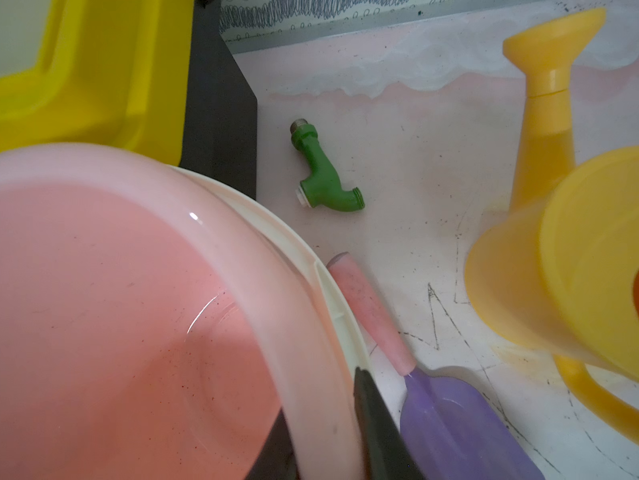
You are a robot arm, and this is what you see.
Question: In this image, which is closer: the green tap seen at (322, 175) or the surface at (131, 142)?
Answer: The surface at (131, 142).

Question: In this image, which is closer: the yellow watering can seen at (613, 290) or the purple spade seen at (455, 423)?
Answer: The yellow watering can.

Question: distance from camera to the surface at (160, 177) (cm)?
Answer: 7.9cm.

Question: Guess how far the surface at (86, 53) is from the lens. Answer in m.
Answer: 0.120m.

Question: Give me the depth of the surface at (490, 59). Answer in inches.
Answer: 10.2in.

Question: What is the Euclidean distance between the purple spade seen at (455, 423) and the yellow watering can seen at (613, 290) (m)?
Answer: 0.146m.

